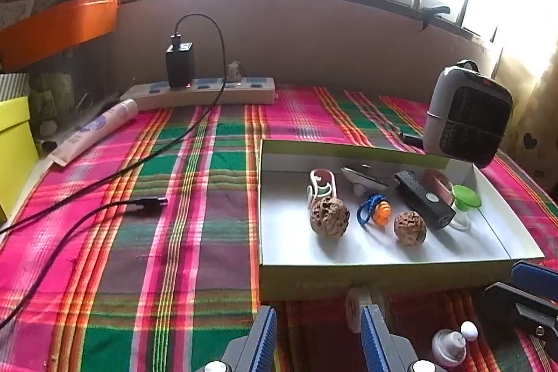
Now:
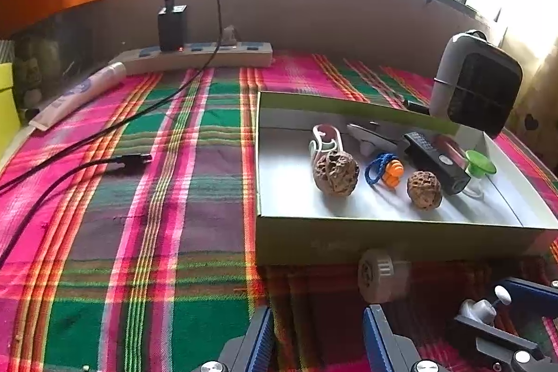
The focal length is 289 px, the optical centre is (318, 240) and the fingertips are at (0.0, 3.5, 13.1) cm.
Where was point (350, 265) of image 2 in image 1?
[339, 299]
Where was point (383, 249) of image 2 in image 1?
[365, 287]
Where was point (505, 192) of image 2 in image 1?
[493, 222]
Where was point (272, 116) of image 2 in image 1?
[274, 161]
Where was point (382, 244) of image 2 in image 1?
[368, 281]
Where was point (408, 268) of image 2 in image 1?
[389, 302]
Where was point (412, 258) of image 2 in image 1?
[394, 293]
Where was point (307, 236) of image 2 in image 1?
[303, 274]
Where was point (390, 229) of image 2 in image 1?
[375, 269]
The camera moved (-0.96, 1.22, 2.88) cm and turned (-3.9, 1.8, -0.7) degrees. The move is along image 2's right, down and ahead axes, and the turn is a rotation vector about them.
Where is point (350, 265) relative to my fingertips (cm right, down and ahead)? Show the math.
In image 1: (339, 299)
Lens distortion: small
Corrected for the turn = (339, 299) rotated by (3.9, -1.8, 0.7) degrees = (329, 279)
Disparity in x = 329 − 350 = -21 px
Pixels from centre = 329 − 318 = 11 px
Depth = (focal length × move right − pixels from centre × move ahead) ÷ disparity = (289 × (-0.96) − 11 × 2.88) ÷ (-21) = (-277.44 − 31.68) ÷ (-21) = -309.12 ÷ (-21) = 14.7 cm
Right of the camera = (x − centre x) × depth ÷ focal length = (350 − 318) × 14.7 ÷ 289 = 1.6 cm
Down from the camera = (y − centre y) × depth ÷ focal length = (265 − 240) × 14.7 ÷ 289 = 1.3 cm
From the fingertips = (right, down, depth) − fingertips = (1.6, 1.3, 14.7) − (0.0, 3.5, 13.1) = (1.6, -2.2, 1.6) cm
Would the fingertips close on that exact spot? no
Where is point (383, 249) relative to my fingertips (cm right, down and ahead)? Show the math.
In image 1: (365, 287)
Lens distortion: small
Corrected for the turn = (365, 287) rotated by (3.9, -1.8, 0.7) degrees = (355, 267)
Disparity in x = 355 − 383 = -28 px
Pixels from centre = 355 − 318 = 37 px
Depth = (focal length × move right − pixels from centre × move ahead) ÷ disparity = (289 × (-0.96) − 37 × 2.88) ÷ (-28) = (-277.44 − 106.56) ÷ (-28) = -384 ÷ (-28) = 13.7 cm
Right of the camera = (x − centre x) × depth ÷ focal length = (383 − 318) × 13.7 ÷ 289 = 3.1 cm
Down from the camera = (y − centre y) × depth ÷ focal length = (249 − 240) × 13.7 ÷ 289 = 0.4 cm
From the fingertips = (right, down, depth) − fingertips = (3.1, 0.4, 13.7) − (0.0, 3.5, 13.1) = (3.1, -3.1, 0.6) cm
Would the fingertips close on that exact spot? no
